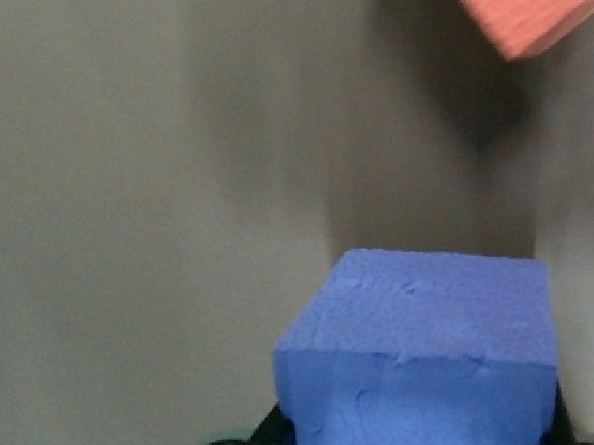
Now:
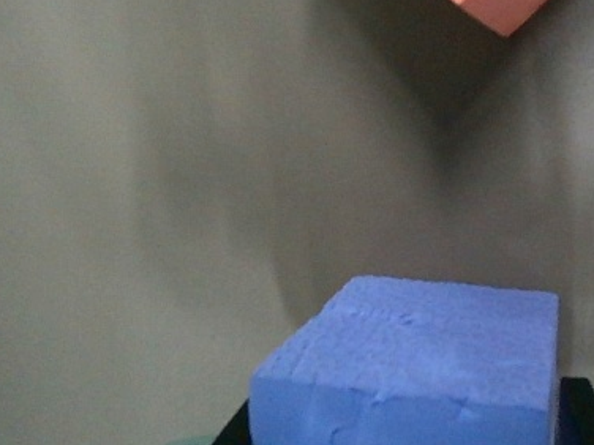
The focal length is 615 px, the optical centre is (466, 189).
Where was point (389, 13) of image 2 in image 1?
[435, 27]
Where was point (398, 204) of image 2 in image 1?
[435, 190]
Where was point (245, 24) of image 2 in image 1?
[308, 27]
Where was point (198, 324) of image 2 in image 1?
[259, 276]
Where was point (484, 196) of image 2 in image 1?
[508, 188]
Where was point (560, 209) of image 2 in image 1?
[572, 204]
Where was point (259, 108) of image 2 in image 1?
[318, 100]
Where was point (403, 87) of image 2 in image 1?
[444, 92]
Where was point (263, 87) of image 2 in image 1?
[321, 83]
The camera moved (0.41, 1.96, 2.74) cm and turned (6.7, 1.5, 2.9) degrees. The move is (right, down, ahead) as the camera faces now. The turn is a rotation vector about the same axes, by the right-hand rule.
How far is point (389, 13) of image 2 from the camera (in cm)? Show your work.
Same point in image 1: (435, 27)
Lens distortion: small
Corrected for the turn = (435, 27) rotated by (-6.7, -1.5, -2.9) degrees = (414, 104)
Shift in y = 104 - 13 = 91 px
Pixels from centre = 104 - 189 = -85 px
Depth = (focal length × move down - pixels from centre × move ahead) / shift = (615 × 1.96 - (-85) × 2.74) / 91 = (1205.4 - (-232.9)) / 91 = 1438.3 / 91 = 15.8 cm
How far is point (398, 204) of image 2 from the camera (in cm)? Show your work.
Same point in image 1: (435, 190)
Lens distortion: small
Corrected for the turn = (435, 190) rotated by (-6.7, -1.5, -2.9) degrees = (420, 264)
Shift in y = 264 - 204 = 60 px
Pixels from centre = 264 - 189 = 75 px
Depth = (focal length × move down - pixels from centre × move ahead) / shift = (615 × 1.96 - 75 × 2.74) / 60 = (1205.4 - 205.5) / 60 = 999.9 / 60 = 16.7 cm
